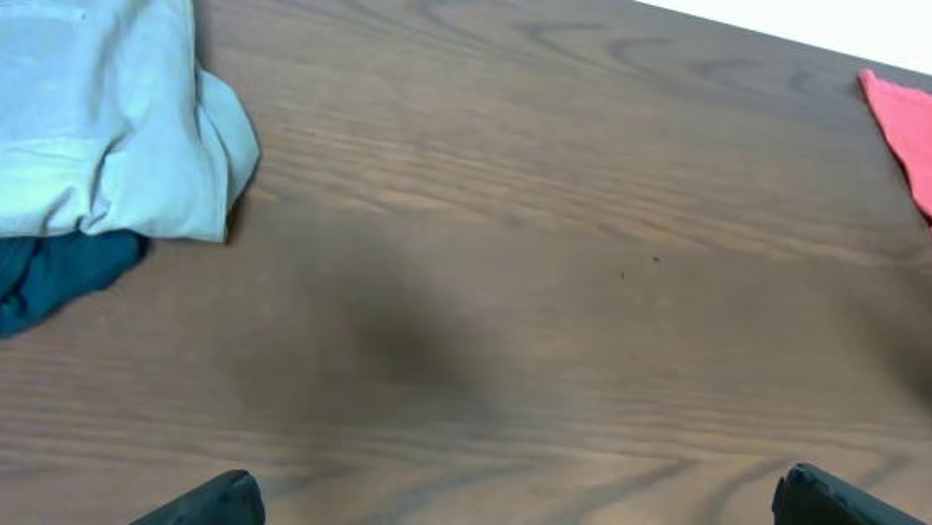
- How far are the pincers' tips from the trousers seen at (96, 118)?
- 33.2 centimetres
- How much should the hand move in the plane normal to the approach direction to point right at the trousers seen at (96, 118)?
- 23.0 centimetres to the left, 3.3 centimetres up
